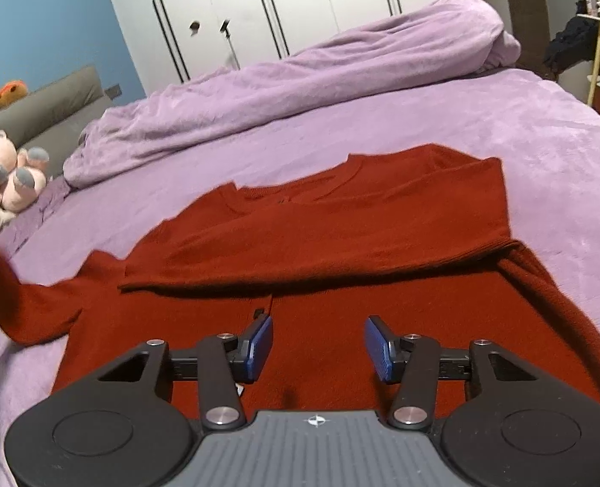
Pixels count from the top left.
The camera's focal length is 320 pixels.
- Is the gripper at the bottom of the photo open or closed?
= It is open.
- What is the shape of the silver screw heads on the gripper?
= They are round.
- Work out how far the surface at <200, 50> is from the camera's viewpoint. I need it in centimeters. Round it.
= 194
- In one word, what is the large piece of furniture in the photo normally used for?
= Sleeping
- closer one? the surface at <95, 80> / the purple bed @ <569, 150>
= purple bed @ <569, 150>
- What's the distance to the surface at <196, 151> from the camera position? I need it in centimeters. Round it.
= 74
